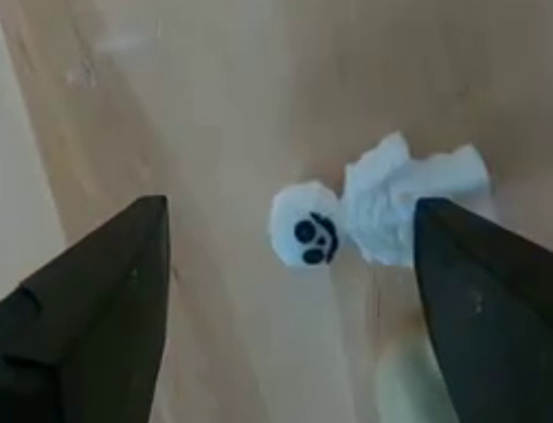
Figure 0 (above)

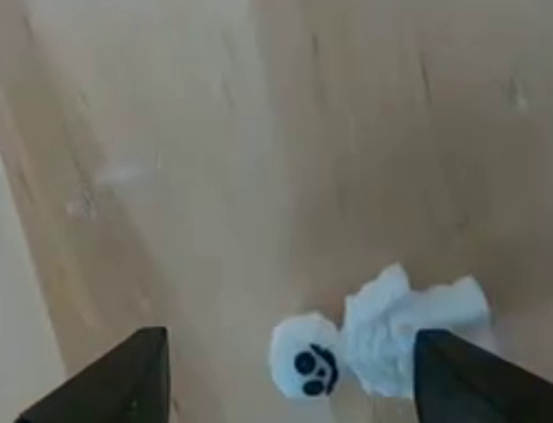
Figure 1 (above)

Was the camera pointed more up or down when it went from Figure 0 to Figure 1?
Up.

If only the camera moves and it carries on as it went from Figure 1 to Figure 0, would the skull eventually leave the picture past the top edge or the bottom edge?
The top edge.

